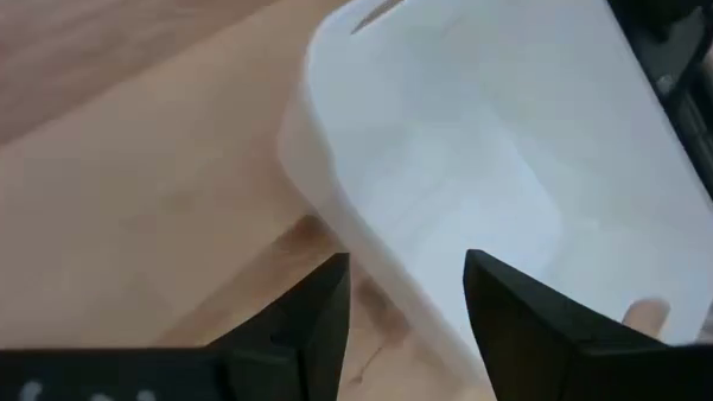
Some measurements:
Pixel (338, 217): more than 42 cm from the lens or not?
No

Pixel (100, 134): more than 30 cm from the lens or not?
No

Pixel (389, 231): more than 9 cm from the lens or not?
Yes

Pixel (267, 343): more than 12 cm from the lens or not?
No

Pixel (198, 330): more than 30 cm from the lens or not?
No

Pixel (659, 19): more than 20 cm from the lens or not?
Yes

